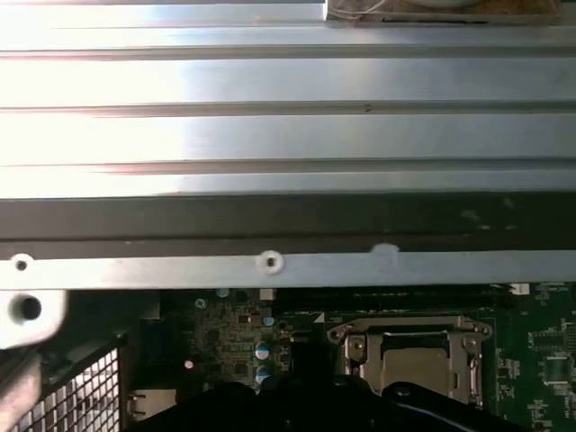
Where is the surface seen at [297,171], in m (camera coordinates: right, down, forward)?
(0.008, -0.034, 0.249)

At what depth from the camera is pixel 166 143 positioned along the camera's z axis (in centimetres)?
24.8

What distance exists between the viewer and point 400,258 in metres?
0.072

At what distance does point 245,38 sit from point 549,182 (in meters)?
0.236

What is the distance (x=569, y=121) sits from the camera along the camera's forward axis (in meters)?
0.248

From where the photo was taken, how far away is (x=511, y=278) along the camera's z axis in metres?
0.072

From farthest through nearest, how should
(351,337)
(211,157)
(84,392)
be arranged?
1. (211,157)
2. (351,337)
3. (84,392)

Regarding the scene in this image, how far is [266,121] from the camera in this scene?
249 mm

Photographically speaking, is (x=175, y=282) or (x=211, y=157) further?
(x=211, y=157)

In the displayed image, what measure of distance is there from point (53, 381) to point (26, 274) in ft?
0.131

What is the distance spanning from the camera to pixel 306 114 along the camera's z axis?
0.819ft

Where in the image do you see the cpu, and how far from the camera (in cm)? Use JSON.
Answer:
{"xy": [418, 357], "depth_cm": 21.2}

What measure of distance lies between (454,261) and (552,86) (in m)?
0.255

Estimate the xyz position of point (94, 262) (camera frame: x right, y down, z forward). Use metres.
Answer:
(-0.038, 0.008, 0.071)

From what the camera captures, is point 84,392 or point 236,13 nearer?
point 84,392

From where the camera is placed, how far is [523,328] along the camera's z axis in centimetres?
22.1

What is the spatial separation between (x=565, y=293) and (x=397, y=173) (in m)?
0.129

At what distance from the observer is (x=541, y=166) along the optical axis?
0.248 m
